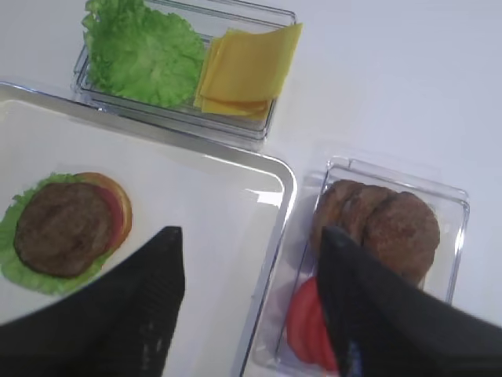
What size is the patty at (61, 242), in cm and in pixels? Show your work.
Real size ≈ 8.8 cm
Opposite edges: (56, 276), (71, 183)
Size in the image = √((71 - 56)² + (276 - 183)²) = 94 px
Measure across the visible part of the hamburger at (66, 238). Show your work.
Real size ≈ 11.6 cm
Opposite edges: (66, 174), (66, 290)
Size in the image = 290 - 174 = 116 px
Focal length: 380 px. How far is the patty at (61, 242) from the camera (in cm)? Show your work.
Depth = focal length · real size / size in the image = 380 · 8.8 / 94 = 35.6 cm
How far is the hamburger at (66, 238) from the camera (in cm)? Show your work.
Depth = focal length · real size / size in the image = 380 · 11.6 / 116 = 38.0 cm
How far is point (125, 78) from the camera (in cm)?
40.2
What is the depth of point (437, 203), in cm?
40.6
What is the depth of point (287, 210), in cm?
39.5
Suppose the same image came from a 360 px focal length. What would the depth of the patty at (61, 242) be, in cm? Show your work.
Depth = focal length · real size / size in the image = 360 · 8.8 / 94 = 33.7 cm
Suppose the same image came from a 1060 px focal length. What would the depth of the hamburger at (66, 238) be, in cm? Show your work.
Depth = focal length · real size / size in the image = 1060 · 11.6 / 116 = 106.0 cm
